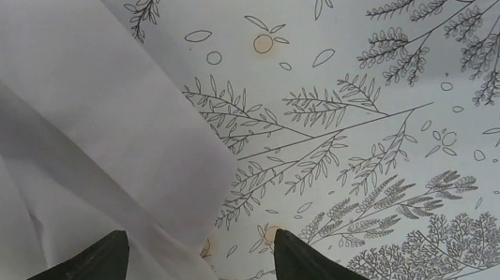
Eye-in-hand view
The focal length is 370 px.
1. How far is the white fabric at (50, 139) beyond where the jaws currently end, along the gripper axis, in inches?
1.2 in
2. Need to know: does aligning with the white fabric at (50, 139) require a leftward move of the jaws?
Yep
